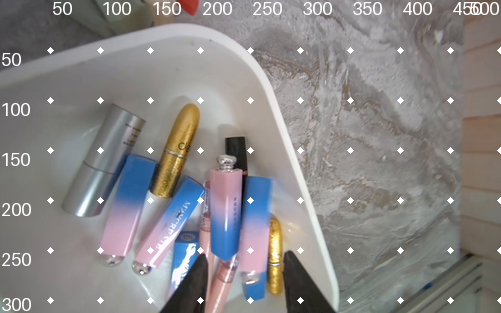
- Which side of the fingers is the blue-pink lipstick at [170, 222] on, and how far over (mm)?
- left 60 mm
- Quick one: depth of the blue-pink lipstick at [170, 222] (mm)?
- 140 mm
